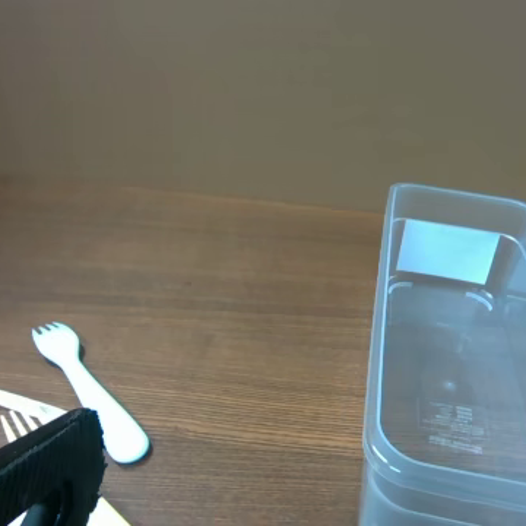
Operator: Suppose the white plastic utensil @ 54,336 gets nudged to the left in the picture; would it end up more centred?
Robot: no
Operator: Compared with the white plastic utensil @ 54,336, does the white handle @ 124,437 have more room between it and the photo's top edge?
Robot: yes
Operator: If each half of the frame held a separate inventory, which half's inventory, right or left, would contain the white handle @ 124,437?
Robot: left
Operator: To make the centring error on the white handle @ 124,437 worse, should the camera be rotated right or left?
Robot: right
